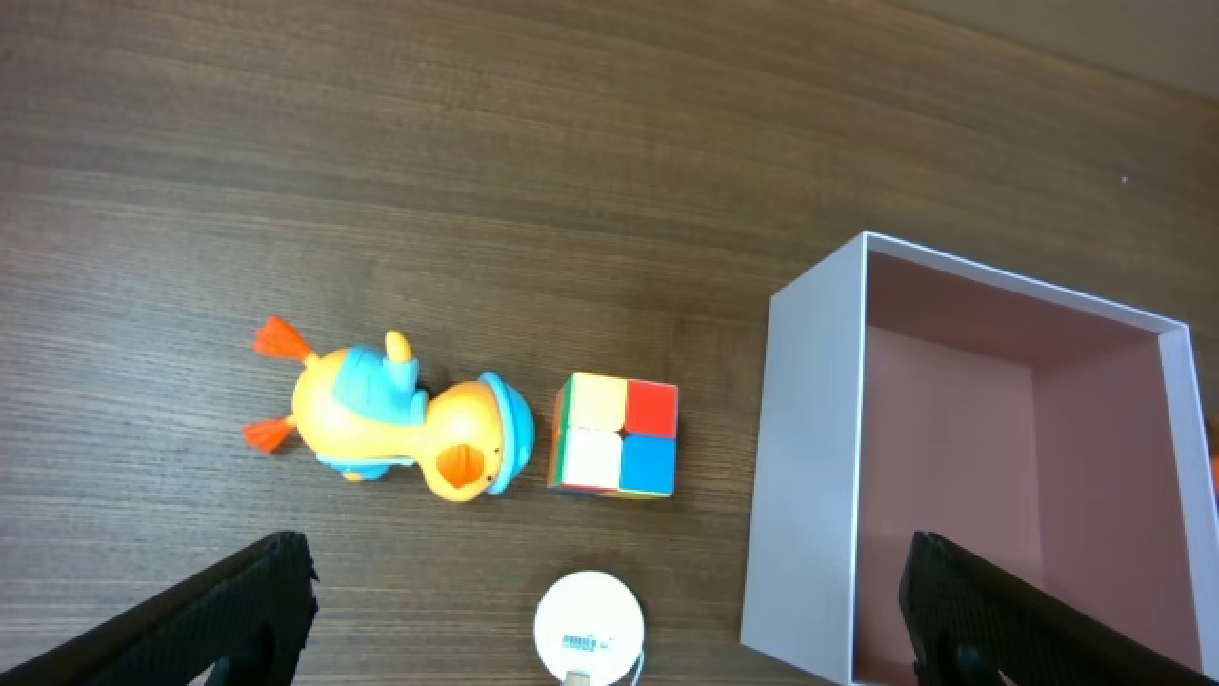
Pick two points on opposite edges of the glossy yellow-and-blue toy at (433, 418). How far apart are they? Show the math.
Physical span ≈ 10.0 cm
Edge pixels: (295, 390), (532, 438)
Apparent span = √((532 - 295)² + (438 - 390)²) = 242 px
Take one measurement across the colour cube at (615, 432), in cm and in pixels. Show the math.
Physical span ≈ 5.0 cm
Edge pixels: (610, 494), (621, 380)
Apparent span = √((621 - 610)² + (494 - 380)²) = 115 px
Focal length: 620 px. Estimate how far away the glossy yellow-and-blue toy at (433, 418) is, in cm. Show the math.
Depth = focal length × physical span / apparent span = 620 × 10.0 / 242 = 25.6 cm
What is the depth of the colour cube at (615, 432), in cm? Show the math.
Depth = focal length × physical span / apparent span = 620 × 5.0 / 115 = 27.0 cm
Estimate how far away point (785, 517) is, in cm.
29.1
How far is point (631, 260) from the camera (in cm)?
35.4
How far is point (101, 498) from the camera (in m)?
0.263
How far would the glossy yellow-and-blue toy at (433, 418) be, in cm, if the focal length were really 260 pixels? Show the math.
Depth = focal length × physical span / apparent span = 260 × 10.0 / 242 = 10.7 cm
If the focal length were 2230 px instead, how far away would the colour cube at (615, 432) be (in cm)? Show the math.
Depth = focal length × physical span / apparent span = 2230 × 5.0 / 115 = 97.0 cm
